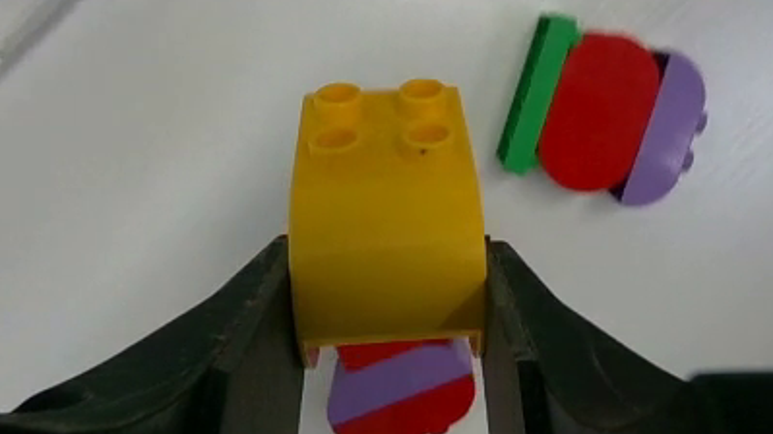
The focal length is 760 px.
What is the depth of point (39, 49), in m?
0.312
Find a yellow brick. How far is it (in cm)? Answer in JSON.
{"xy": [386, 206], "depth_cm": 12.4}
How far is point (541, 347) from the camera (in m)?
0.088
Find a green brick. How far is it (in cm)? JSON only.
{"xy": [558, 31], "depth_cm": 28.8}
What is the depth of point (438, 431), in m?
0.316
